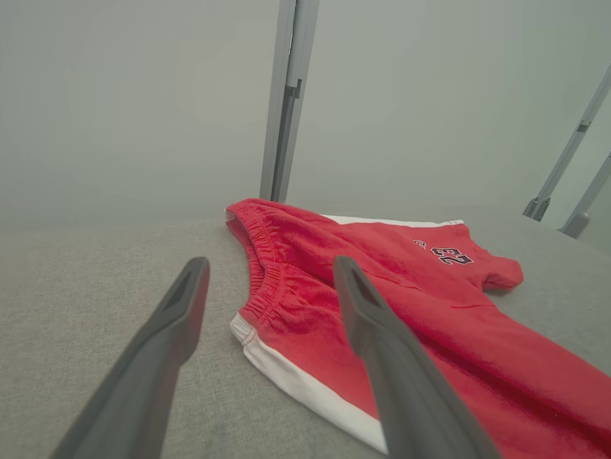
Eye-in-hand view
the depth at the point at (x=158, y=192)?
569 millimeters
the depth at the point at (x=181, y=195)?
593 millimeters
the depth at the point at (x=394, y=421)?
63 millimeters
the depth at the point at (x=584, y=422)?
180 millimeters
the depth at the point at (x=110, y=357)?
176 millimeters
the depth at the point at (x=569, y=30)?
796 millimeters
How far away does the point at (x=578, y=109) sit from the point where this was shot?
957 millimeters
